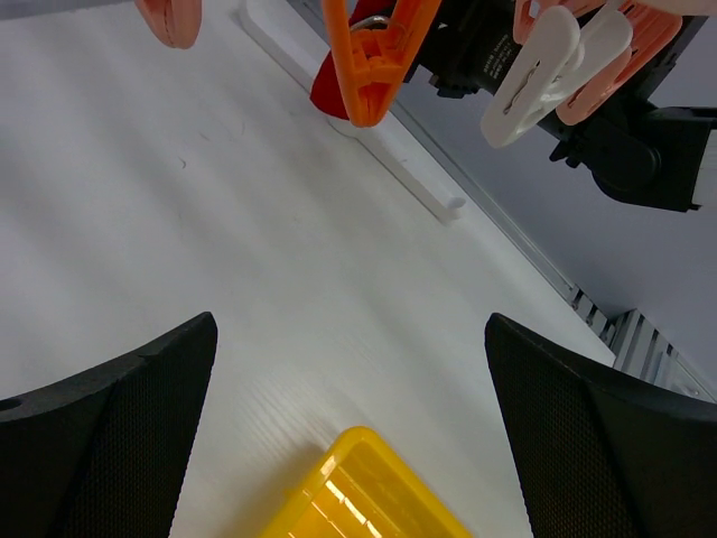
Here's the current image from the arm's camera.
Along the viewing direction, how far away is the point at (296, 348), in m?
Around 0.387 meters
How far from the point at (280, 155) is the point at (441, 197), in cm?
Around 19.7 centimeters
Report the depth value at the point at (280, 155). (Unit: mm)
Around 475 millimeters
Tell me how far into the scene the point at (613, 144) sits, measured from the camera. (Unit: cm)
Around 29.4 centimeters
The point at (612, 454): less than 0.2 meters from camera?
Yes
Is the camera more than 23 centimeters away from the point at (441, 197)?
Yes
